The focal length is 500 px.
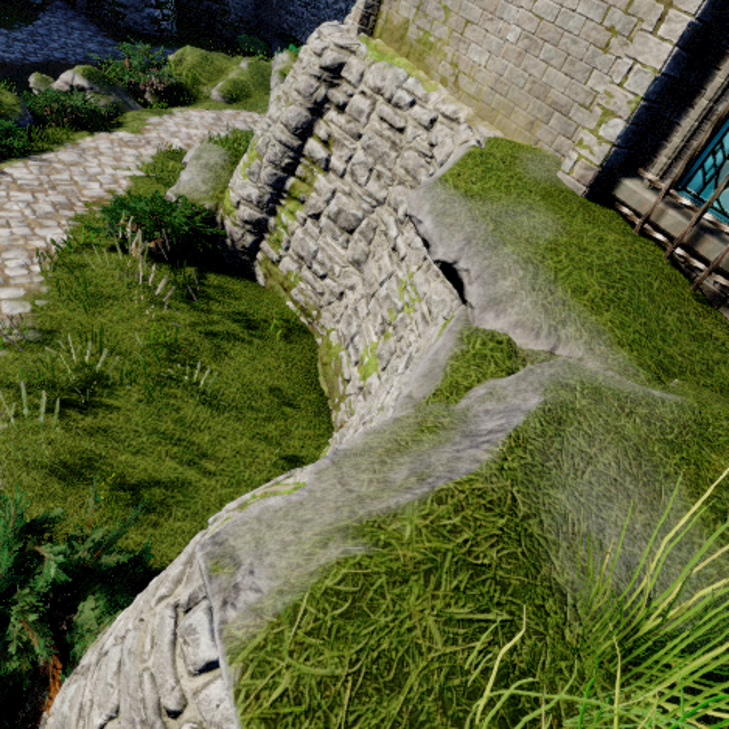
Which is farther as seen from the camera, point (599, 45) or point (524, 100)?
point (524, 100)

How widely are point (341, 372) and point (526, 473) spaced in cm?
566

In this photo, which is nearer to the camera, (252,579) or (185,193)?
(252,579)

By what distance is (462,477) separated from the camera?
87.2 inches

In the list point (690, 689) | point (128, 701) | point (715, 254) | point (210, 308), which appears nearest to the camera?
point (690, 689)

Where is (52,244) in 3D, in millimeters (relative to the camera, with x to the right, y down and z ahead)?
(-5322, -2079, 8802)

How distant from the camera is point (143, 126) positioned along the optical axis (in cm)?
1426

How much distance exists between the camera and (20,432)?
20.6 feet

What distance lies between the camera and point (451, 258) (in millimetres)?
4227

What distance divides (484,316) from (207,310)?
234 inches

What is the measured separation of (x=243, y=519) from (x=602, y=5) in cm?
612

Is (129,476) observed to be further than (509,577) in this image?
Yes

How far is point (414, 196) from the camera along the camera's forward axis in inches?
185

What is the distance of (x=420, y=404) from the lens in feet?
11.3

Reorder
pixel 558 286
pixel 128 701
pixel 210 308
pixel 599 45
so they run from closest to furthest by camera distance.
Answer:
pixel 128 701, pixel 558 286, pixel 599 45, pixel 210 308

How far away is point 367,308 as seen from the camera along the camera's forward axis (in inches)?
298

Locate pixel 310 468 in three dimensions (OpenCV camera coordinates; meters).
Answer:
(-0.30, 0.58, 2.89)

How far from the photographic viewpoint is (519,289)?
3.88 metres

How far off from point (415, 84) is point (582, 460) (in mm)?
6328

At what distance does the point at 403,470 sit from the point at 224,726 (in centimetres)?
130

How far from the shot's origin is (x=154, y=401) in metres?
7.07

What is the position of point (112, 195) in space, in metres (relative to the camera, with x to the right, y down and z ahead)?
(-5.24, -3.58, 10.61)

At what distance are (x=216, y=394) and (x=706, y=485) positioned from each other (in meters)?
6.25
